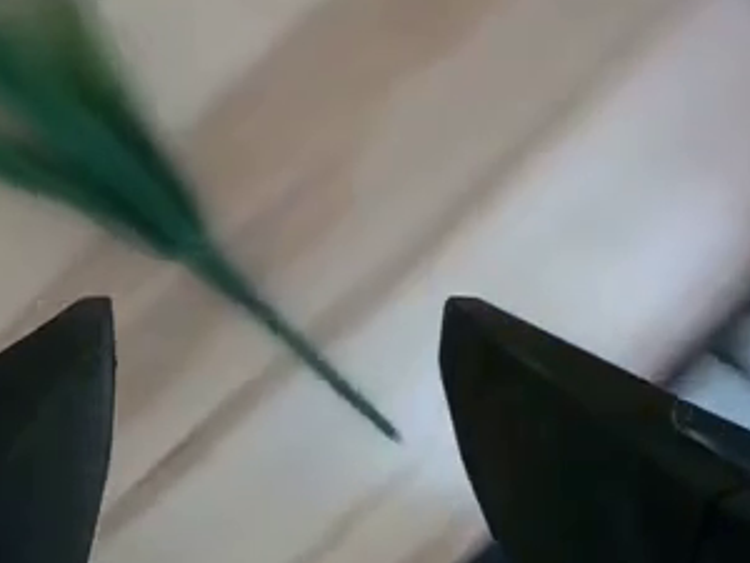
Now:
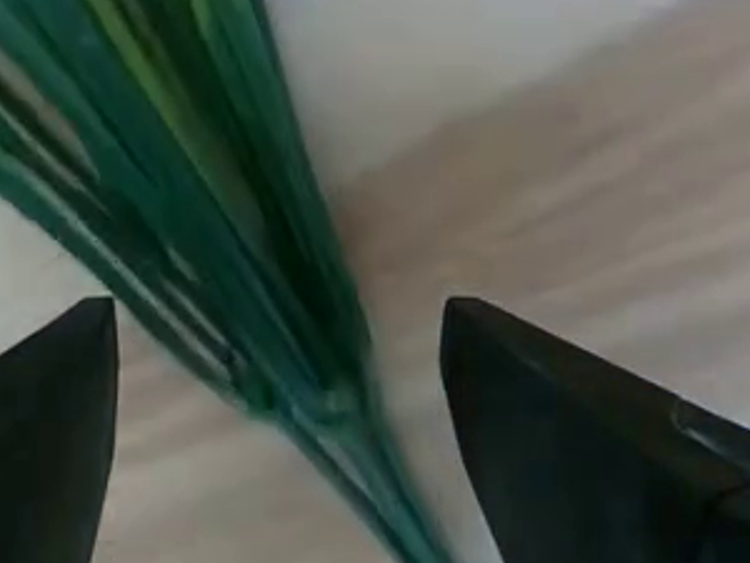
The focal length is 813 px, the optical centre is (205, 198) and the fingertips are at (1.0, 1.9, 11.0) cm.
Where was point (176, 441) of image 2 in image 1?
[126, 292]
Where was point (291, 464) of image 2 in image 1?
[185, 281]
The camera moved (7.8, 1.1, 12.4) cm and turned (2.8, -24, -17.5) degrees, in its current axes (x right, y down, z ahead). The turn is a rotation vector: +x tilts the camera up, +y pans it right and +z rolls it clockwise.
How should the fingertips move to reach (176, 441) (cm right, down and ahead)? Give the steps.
Same point in image 1: (126, 292)
Lens distortion: small
Without the rotation = (126, 292) rotated by (-2.8, 24, 17.5) degrees = (438, 362)
Parallax in x = 438 - 176 = 262 px
Pixels from centre = 438 - 205 = 233 px
Depth = (focal length * move right - pixels from centre * move ahead) / parallax = (813 * 7.8 - 233 * 12.4) / 262 = (6341.4 - 2889.2) / 262 = 3452.2 / 262 = 13.2 cm
Right of the camera = (x - centre x) * depth / focal length = (176 - 205) * 13.2 / 813 = -0.5 cm
Down from the camera = (y - centre y) * depth / focal length = (441 - 198) * 13.2 / 813 = 3.9 cm
From the fingertips = (right, down, depth) - fingertips = (-0.5, 3.9, 13.2) - (1.0, 1.9, 11.0) = (-1.5, 2.0, 2.2) cm
Between the fingers? no
